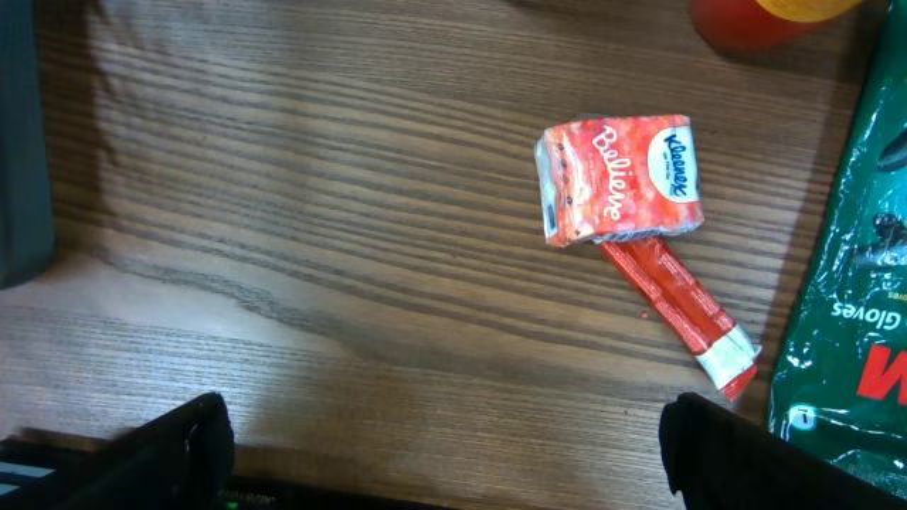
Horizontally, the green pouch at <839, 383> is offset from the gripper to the right.
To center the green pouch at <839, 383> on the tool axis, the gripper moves 208 millimeters right and 97 millimeters down.
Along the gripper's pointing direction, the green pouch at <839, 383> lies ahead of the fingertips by 120 millimeters.
